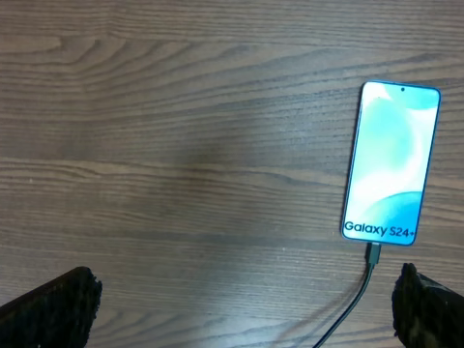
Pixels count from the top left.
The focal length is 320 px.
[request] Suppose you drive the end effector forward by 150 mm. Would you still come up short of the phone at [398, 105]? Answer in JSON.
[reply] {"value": true}
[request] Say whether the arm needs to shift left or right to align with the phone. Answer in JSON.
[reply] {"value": "right"}
